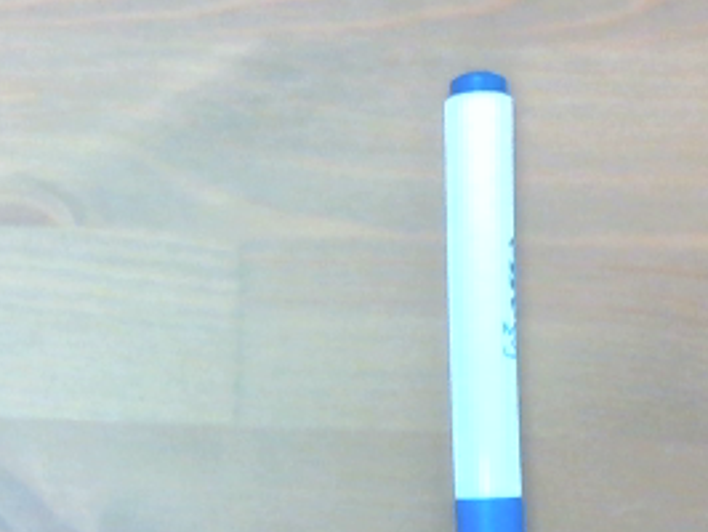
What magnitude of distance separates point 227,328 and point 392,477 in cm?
5.1

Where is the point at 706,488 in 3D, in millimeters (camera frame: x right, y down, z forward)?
(79, 50, 372)

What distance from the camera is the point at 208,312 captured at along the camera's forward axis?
368mm

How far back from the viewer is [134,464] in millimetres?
363

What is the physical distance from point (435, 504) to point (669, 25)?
0.122m

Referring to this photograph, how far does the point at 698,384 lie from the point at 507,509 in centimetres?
5.5

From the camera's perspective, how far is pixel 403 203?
37.5cm

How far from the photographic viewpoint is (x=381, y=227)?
0.374m

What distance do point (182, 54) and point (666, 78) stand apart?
0.364 feet

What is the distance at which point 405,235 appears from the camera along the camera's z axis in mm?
374

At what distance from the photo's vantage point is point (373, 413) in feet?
1.207

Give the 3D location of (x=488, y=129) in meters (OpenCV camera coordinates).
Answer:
(0.030, -0.030, 0.367)

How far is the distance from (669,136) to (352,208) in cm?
7.4

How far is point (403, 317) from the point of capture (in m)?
0.371

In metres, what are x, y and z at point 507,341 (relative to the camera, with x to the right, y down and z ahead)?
(0.034, 0.017, 0.361)

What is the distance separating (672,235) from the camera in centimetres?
37.9

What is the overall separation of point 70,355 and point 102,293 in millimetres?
16

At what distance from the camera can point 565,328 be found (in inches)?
14.72
